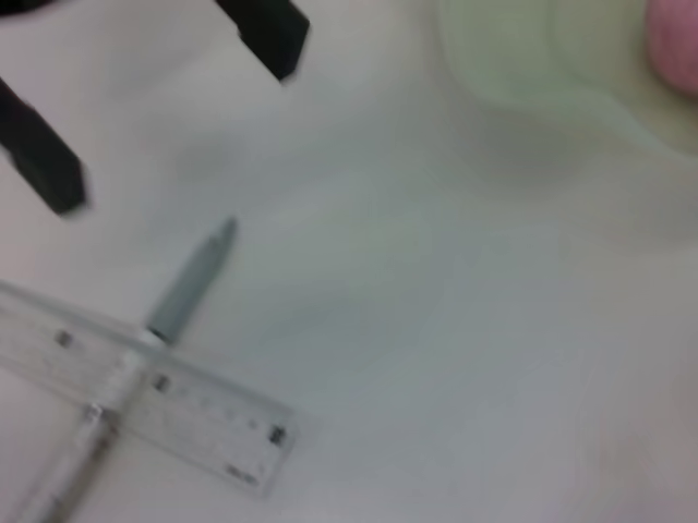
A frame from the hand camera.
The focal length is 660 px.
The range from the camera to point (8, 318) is 0.271 metres.
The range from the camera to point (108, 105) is 0.313 metres.
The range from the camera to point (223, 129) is 0.298 metres.
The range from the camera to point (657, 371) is 0.227 metres.
